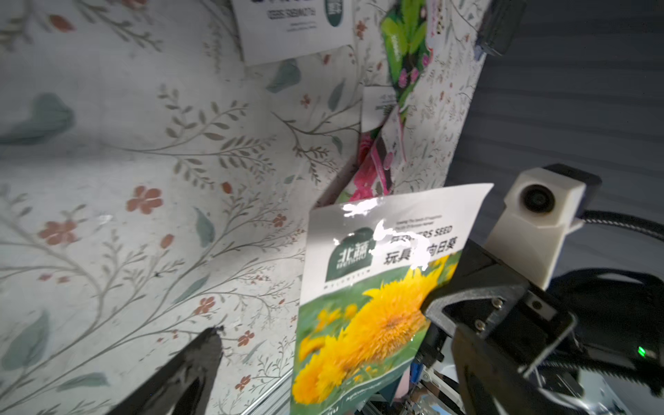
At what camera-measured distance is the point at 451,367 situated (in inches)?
16.93

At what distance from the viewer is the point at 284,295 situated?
26.6 cm

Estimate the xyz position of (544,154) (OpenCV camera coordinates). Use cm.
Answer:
(49.4, -11.6, 54.0)

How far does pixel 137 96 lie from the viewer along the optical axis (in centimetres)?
11.7

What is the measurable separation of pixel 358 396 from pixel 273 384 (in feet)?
0.658

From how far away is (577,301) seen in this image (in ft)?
0.656

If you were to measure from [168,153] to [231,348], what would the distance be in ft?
0.610

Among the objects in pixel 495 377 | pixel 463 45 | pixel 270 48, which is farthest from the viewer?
pixel 463 45

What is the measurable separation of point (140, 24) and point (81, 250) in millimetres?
110

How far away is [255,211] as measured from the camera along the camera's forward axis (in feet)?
0.638

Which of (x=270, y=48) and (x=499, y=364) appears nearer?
(x=499, y=364)

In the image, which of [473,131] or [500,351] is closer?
[500,351]

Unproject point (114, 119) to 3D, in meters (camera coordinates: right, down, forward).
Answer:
(-0.106, -0.040, 0.113)

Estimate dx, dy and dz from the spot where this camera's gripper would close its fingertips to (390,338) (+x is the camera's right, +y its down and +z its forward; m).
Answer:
(0.038, 0.029, 0.055)

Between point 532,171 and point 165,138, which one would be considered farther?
point 532,171

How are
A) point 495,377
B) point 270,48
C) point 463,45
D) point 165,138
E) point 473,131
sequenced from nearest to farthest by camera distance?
point 495,377 → point 165,138 → point 270,48 → point 463,45 → point 473,131

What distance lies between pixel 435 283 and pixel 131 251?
0.184 metres

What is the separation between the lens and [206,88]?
0.453 ft

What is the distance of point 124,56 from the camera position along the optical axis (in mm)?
109

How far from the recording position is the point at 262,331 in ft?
0.847

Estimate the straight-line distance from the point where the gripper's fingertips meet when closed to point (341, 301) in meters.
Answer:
0.016

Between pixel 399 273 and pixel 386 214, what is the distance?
0.041m

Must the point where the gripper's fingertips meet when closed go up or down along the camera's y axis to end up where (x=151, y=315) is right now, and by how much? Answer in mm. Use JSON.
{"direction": "down", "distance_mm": 19}

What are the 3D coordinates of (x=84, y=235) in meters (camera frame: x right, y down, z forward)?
(-0.127, 0.013, 0.119)

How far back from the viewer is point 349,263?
97 mm

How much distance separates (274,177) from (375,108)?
14.8cm

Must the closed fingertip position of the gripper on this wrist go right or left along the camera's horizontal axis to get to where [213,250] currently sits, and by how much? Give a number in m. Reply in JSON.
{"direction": "left", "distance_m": 0.090}
